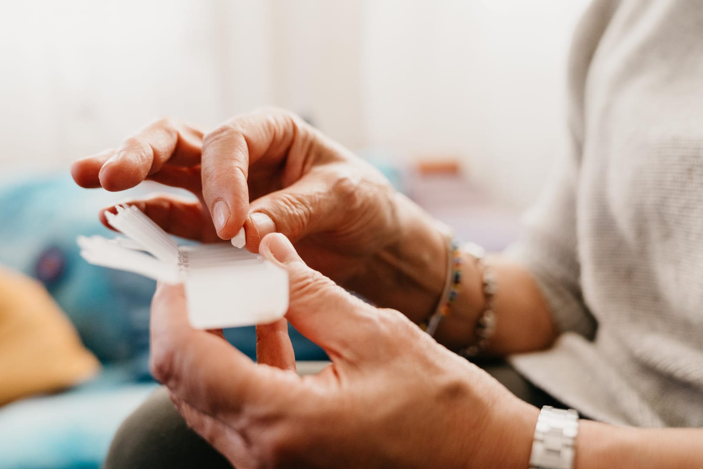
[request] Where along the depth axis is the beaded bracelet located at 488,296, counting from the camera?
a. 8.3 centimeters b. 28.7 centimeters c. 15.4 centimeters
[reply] b.
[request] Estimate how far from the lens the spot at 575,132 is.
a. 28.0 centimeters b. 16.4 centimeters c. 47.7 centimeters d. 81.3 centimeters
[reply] a.
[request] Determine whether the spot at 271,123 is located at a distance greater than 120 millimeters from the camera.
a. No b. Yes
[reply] b.
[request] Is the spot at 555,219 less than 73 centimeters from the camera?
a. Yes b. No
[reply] a.
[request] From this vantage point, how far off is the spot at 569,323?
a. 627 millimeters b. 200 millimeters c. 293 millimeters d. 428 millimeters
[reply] c.
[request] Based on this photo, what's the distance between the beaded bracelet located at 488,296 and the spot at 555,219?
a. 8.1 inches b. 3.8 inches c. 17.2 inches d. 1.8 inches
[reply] d.
